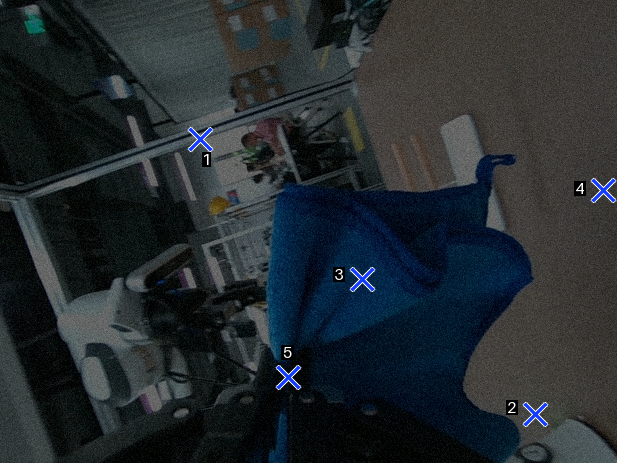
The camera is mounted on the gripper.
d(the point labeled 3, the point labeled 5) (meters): 0.04
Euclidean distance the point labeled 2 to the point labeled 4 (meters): 0.60
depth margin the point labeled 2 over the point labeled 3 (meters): 0.71
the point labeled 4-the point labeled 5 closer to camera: point labeled 5
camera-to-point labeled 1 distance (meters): 1.21
